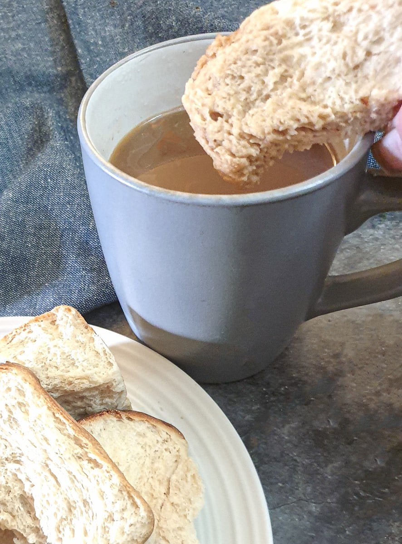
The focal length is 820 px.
Measured across, the gray ceramic mug at column 219, row 241 comes to 9 centimetres.
The distance from the mug rim at column 201, row 197 to the mug handle at column 376, row 275 is 8 centimetres.
